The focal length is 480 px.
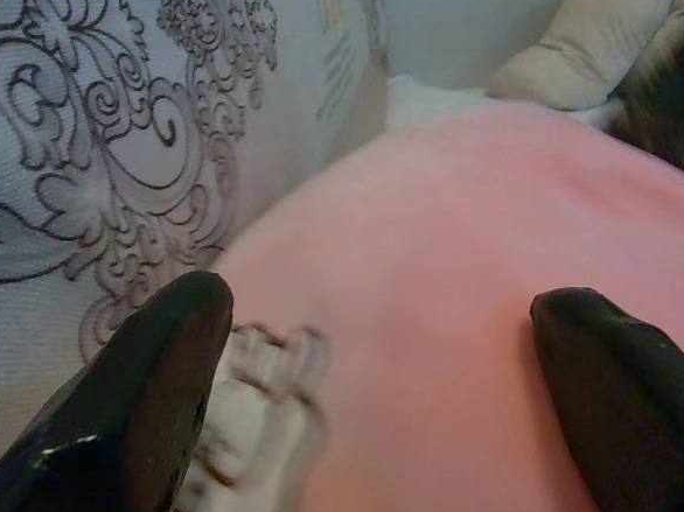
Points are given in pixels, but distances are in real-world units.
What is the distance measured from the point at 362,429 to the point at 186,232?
0.490 ft

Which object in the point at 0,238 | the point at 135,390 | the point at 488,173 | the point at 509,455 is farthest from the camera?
the point at 488,173

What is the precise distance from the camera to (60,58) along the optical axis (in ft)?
0.486

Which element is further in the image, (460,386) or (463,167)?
(463,167)

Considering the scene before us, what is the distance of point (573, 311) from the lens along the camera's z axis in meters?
0.086

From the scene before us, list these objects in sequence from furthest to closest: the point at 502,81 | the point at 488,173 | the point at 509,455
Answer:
1. the point at 502,81
2. the point at 488,173
3. the point at 509,455

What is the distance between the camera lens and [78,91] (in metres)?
0.155

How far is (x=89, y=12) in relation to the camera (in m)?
0.163

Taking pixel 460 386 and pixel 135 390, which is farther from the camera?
pixel 460 386

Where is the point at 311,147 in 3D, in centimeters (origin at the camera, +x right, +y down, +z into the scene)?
(-2.9, -9.9, 43.8)

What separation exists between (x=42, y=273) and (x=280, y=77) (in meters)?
0.262

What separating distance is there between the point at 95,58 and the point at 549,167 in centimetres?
16.0

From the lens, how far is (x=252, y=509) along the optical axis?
88mm

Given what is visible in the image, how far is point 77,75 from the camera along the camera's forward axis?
15.5 centimetres

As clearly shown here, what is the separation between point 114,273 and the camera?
168 millimetres

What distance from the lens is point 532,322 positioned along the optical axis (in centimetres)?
9.7

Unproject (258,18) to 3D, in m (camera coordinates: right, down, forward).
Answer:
(-0.055, -0.157, 0.317)

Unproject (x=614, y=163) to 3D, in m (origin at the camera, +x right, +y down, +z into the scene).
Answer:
(0.091, -0.031, 0.160)

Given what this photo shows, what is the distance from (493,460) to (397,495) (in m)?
0.019

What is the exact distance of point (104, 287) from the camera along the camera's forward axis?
0.534 ft

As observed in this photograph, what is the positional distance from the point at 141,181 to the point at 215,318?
0.114 m

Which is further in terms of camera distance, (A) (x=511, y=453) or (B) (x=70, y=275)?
(B) (x=70, y=275)

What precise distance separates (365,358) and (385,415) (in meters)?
0.015
